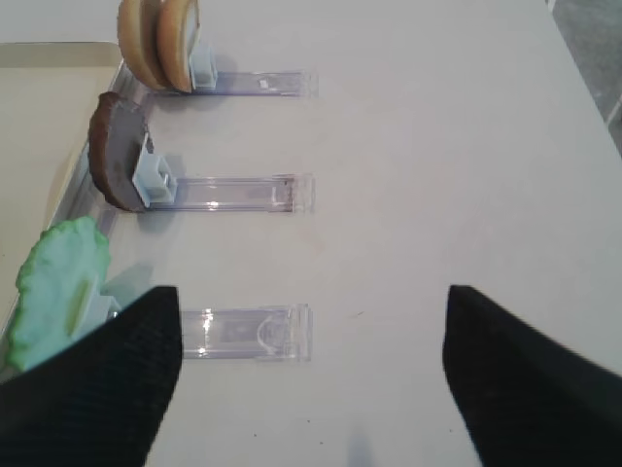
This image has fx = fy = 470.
Operator: So is the point at (6, 124) further from the camera than 0.2 metres, would you say? Return JSON.
Robot: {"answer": true}
Operator: please estimate depth for the point at (286, 321)
Use meters. Roughly is fine. Return JSON.
Robot: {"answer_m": 0.34}
Operator: Who's closer to the camera, the point at (570, 63) or the point at (310, 436)? Return JSON.
Robot: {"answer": "point at (310, 436)"}
